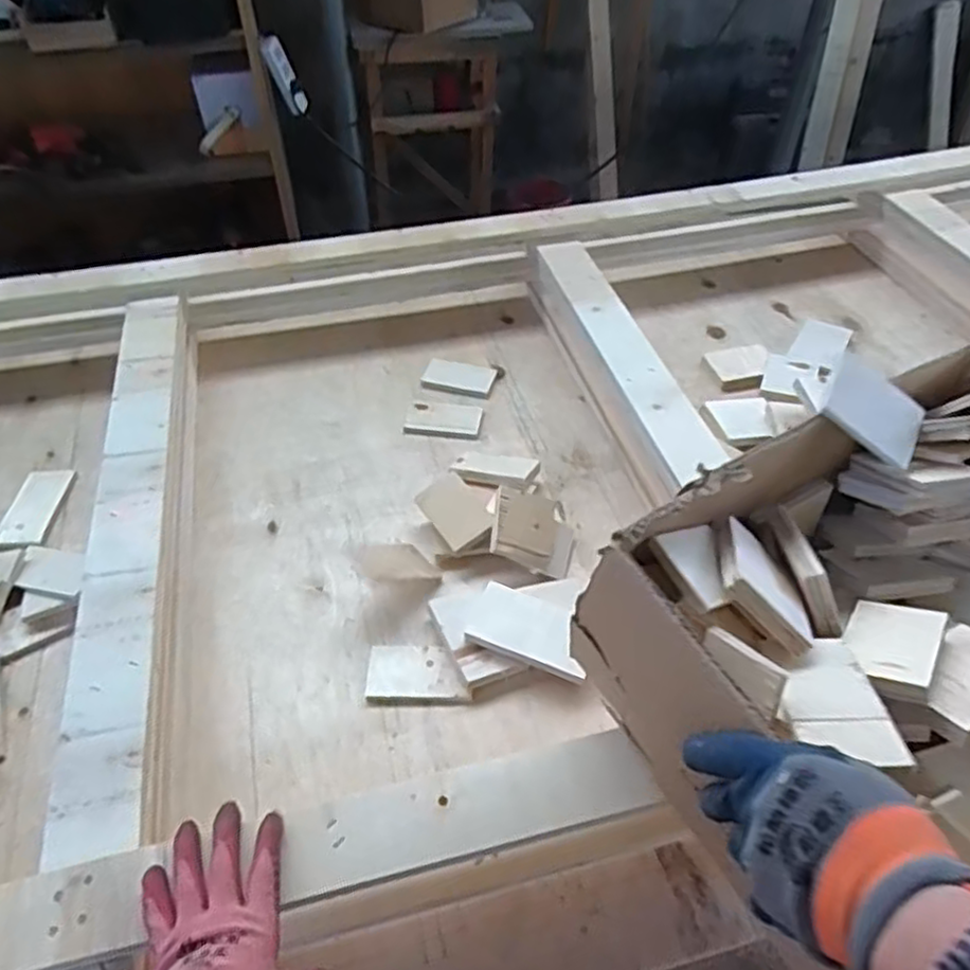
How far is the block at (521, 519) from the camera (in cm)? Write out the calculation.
Opposite edges: (528, 491), (528, 556)
Actual span ≈ 7.5 cm
Span in the image = 556 - 491 = 65 px
Focal length ≈ 750 px
Distance from the camera = focal length · actual span / span in the image = 750 · 7.5 / 65 = 86.5 cm
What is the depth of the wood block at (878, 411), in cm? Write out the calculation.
Opposite edges: (829, 377), (916, 444)
Actual span ≈ 8.7 cm
Span in the image = √((916 - 829)² + (444 - 377)²) = 110 px
Distance from the camera = focal length · actual span / span in the image = 750 · 8.7 / 110 = 59.3 cm
